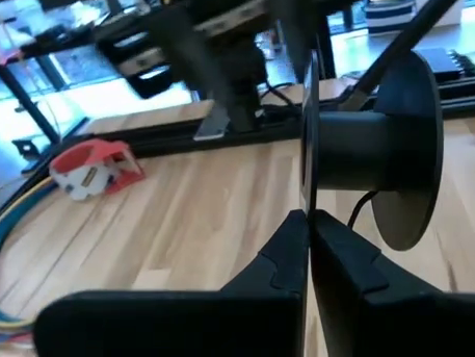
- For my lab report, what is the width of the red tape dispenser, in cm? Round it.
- about 12 centimetres
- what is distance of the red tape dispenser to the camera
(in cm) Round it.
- about 50 centimetres
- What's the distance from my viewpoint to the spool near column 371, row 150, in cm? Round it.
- about 12 centimetres
